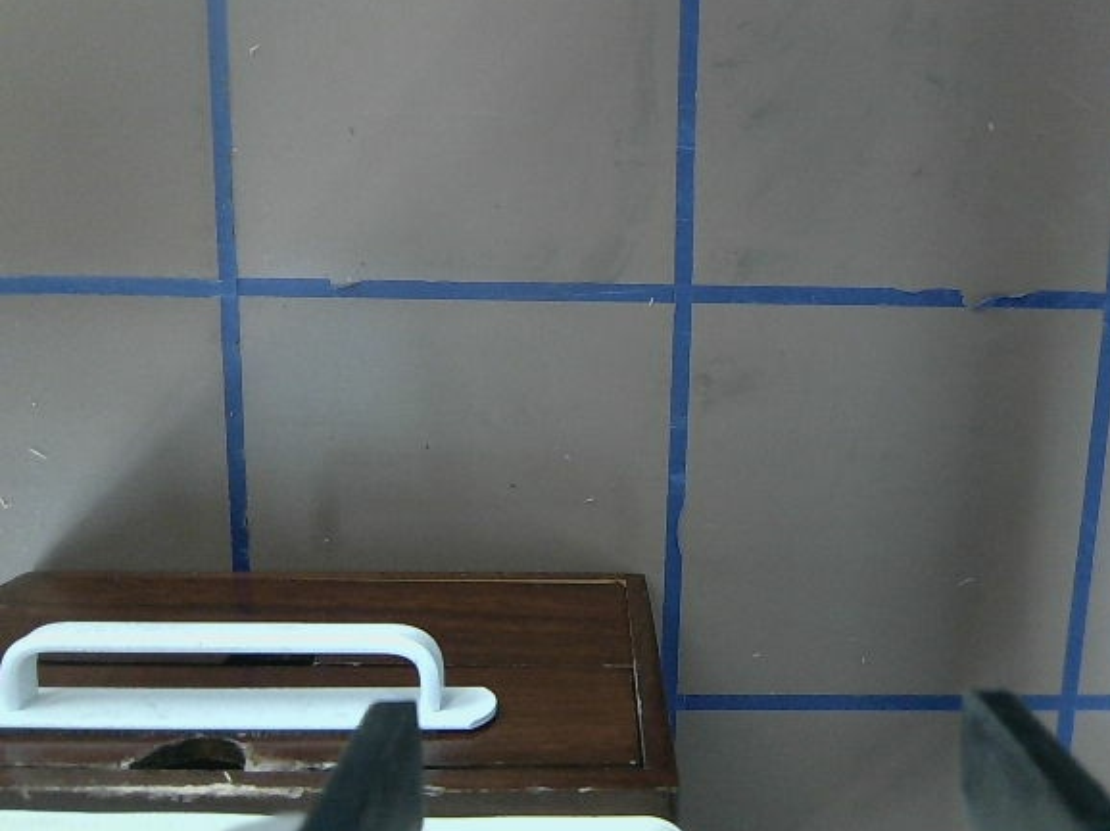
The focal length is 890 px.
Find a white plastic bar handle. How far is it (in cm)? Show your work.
Location: (27, 705)
Edges: (248, 622), (248, 728)
Size in the image = 728 - 622 = 106 px
Actual size ≈ 4.4 cm
Distance from the camera = focal length · actual size / size in the image = 890 · 4.4 / 106 = 36.9 cm
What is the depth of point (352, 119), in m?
0.460
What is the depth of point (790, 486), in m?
0.496
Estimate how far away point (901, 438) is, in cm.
49.1
